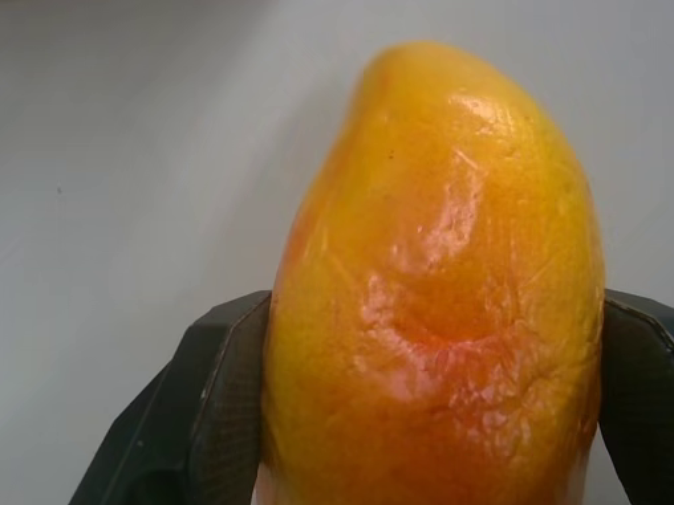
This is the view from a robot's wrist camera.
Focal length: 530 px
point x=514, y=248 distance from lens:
7.0cm
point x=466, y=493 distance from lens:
6.2cm
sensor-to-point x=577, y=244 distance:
7.3cm
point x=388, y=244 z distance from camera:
7.2cm
